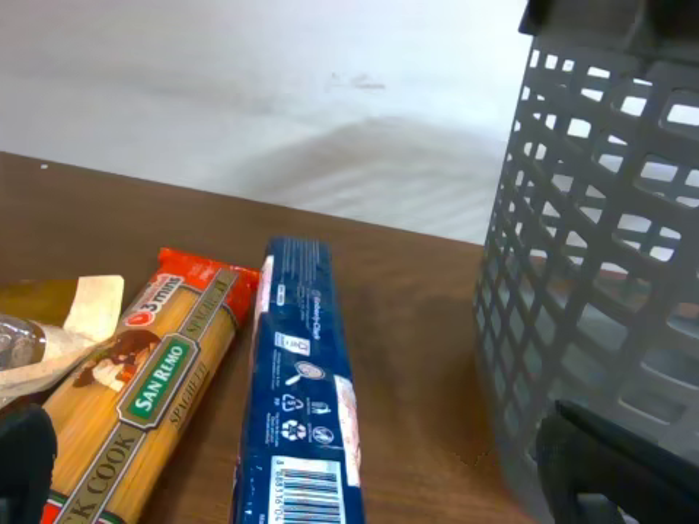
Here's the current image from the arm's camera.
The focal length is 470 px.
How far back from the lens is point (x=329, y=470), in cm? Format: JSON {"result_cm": 20.7}
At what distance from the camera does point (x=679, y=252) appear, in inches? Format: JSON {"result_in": 7.2}
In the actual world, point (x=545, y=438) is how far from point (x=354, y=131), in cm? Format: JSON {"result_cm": 53.0}
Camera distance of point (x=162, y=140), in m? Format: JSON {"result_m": 0.614}
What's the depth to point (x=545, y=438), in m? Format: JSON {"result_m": 0.095}
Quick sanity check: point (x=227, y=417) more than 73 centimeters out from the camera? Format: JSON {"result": false}
